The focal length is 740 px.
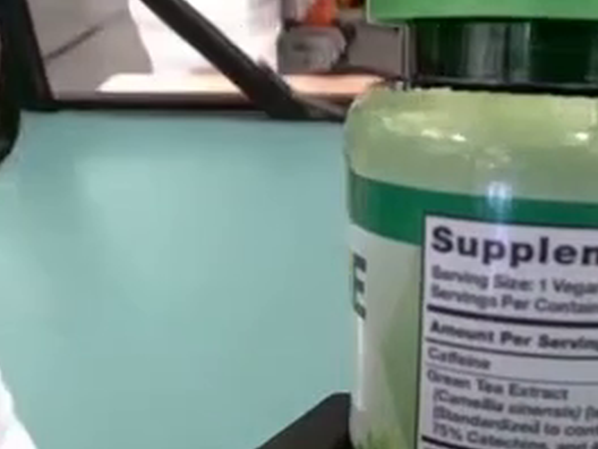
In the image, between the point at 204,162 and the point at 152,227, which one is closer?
the point at 152,227

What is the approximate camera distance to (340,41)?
10.249 ft

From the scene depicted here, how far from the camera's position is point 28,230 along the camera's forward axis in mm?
522

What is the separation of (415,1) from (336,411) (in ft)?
0.170

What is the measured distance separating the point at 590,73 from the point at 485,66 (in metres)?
0.010

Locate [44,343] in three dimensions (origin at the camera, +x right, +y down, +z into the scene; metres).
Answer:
(-0.130, 0.063, 0.409)

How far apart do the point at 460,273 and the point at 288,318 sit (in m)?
0.345

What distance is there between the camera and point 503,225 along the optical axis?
66 mm

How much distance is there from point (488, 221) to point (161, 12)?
57.8 centimetres

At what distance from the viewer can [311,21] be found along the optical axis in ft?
9.956

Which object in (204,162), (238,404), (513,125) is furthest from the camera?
(204,162)

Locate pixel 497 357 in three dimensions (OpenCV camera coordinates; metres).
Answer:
(0.019, 0.013, 0.068)

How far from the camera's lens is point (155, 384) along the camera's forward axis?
1.216 feet

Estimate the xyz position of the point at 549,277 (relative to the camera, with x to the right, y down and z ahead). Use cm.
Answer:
(2.3, 0.5, 6.5)

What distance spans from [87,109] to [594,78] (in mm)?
677

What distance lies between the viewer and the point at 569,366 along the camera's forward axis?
0.217 ft

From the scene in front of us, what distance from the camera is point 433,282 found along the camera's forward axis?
0.071 meters

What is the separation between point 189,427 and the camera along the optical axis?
1.122 ft

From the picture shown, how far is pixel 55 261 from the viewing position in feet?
1.580

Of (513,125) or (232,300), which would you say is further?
(232,300)

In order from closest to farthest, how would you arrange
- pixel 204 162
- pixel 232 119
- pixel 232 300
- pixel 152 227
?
pixel 232 300, pixel 152 227, pixel 204 162, pixel 232 119
